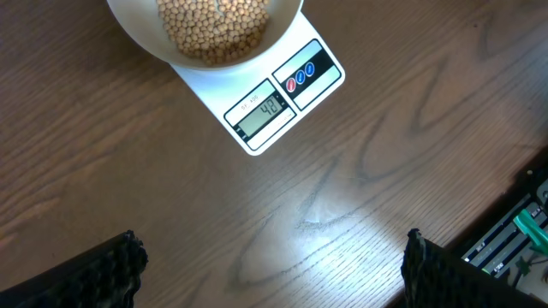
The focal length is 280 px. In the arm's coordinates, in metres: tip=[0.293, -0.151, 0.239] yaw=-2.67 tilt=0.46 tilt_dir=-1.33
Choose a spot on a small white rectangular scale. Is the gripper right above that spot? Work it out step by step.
Small white rectangular scale: at (259, 97)
Where the gripper would land: (251, 180)
Offset right in the image ≈ 0.007 m
Offset up in the image ≈ 0.096 m
Image right, in the arm's axes = (cos(yaw), sin(yaw)) = (cos(-2.67), sin(-2.67)) = (-0.891, -0.454)
Image up, in the arm's axes = (-sin(yaw), cos(yaw)) = (0.454, -0.891)
Move = offset right × image right + offset up × image up = 0.007 × (-0.891, -0.454) + 0.096 × (0.454, -0.891) = (0.037, -0.089) m
Target = tip + move = (0.293, -0.151) + (0.037, -0.089) = (0.330, -0.240) m
Distance to move = √(0.037² + (-0.089)²) = 0.096 m
Lined up (within 0.02 m)? 0.096 ≥ 0.02, so no
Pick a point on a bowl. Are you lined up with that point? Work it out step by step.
Bowl: at (138, 18)
Where the gripper would land: (251, 180)
Offset right in the image ≈ -0.105 m
Offset up in the image ≈ 0.152 m
Image right, in the arm's axes = (cos(yaw), sin(yaw)) = (cos(-2.67), sin(-2.67)) = (-0.891, -0.454)
Image up, in the arm's axes = (-sin(yaw), cos(yaw)) = (0.454, -0.891)
Move = offset right × image right + offset up × image up = -0.105 × (-0.891, -0.454) + 0.152 × (0.454, -0.891) = (0.163, -0.088) m
Target = tip + move = (0.293, -0.151) + (0.163, -0.088) = (0.456, -0.239) m
Distance to move = √(0.163² + (-0.088)²) = 0.185 m
Lined up (within 0.02 m)? 0.185 ≥ 0.02, so no
